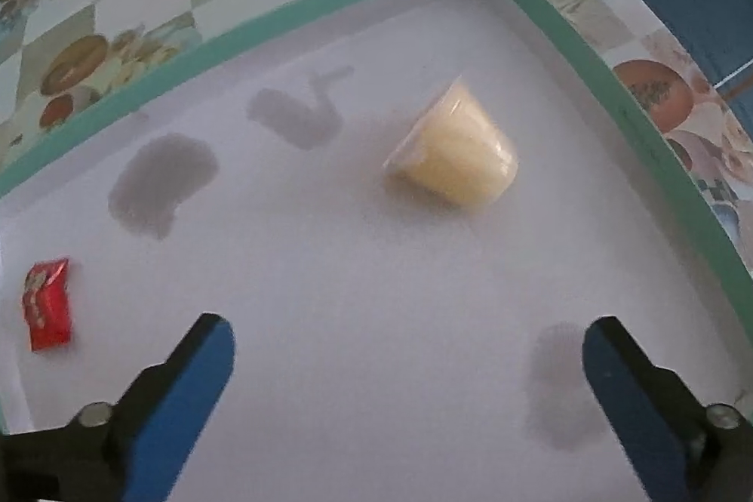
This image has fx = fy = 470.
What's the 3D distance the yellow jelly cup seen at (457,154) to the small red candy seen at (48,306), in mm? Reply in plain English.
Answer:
From the yellow jelly cup seen at (457,154) to the small red candy seen at (48,306) it is 172 mm.
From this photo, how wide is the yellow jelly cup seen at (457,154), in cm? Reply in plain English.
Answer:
The width across the yellow jelly cup seen at (457,154) works out to 3.8 cm.
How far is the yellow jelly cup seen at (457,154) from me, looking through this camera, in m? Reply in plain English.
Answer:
Along the camera's viewing axis, the yellow jelly cup seen at (457,154) is 0.149 m out.
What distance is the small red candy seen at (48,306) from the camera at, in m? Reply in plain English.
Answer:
The depth of the small red candy seen at (48,306) is 0.144 m.
